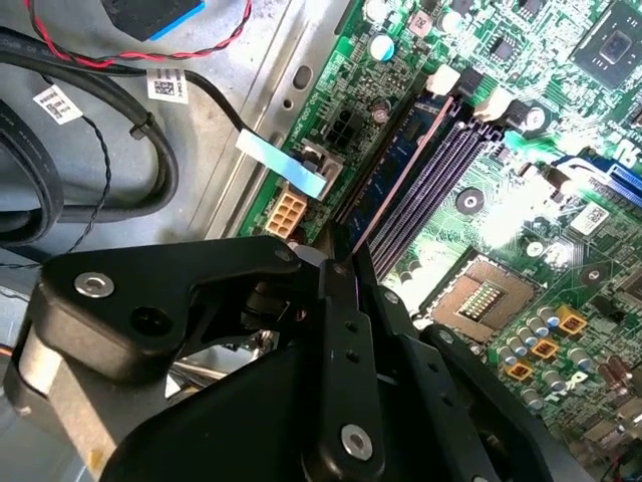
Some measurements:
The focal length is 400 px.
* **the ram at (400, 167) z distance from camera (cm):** 14
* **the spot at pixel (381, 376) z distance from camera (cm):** 9
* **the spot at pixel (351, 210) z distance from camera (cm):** 16
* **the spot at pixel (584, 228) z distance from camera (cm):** 18
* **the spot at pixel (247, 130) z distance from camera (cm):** 14
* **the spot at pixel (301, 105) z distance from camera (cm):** 15
